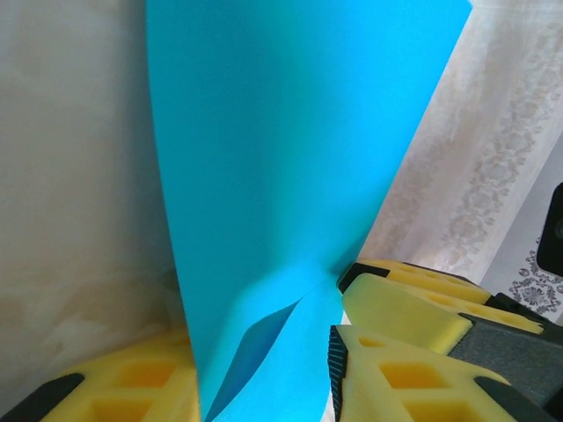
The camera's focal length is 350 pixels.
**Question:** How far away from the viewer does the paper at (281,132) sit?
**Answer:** 3.2 inches

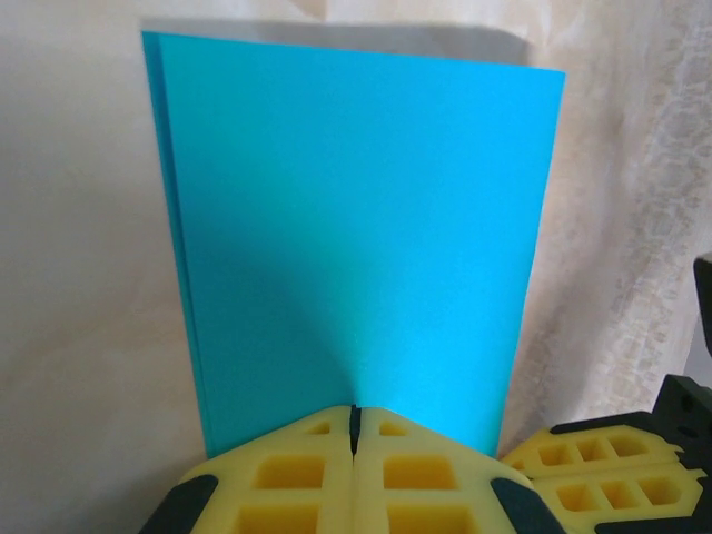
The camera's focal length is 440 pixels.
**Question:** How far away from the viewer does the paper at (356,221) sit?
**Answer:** 2.7 inches

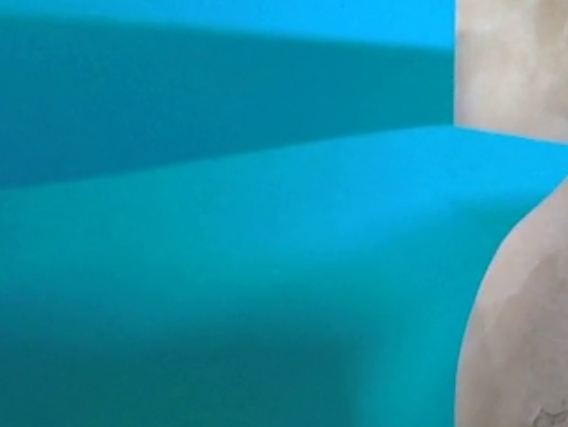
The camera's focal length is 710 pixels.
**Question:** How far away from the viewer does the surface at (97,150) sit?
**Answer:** 2.5 inches

